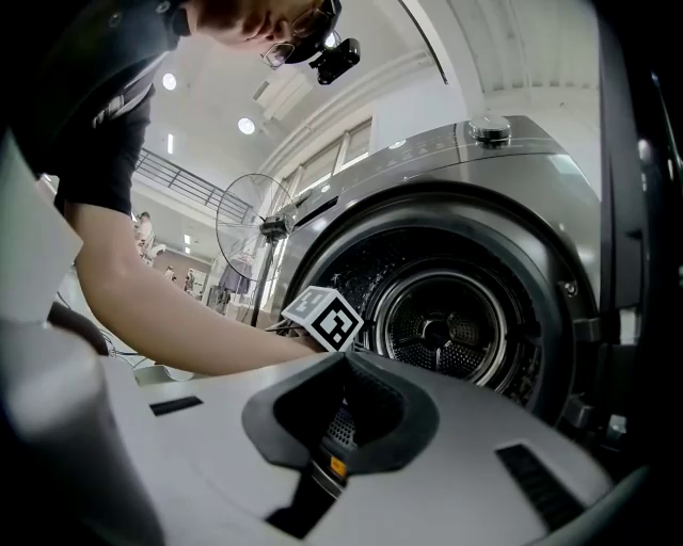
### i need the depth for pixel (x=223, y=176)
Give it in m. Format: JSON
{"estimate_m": 3.539}

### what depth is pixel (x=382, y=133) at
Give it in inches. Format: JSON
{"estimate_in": 63.8}

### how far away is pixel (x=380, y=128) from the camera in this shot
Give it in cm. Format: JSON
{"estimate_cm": 170.5}

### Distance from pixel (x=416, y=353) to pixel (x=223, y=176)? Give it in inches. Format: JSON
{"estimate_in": 221.9}

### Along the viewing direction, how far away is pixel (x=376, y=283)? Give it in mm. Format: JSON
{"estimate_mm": 654}

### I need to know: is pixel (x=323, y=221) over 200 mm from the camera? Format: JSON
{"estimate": true}

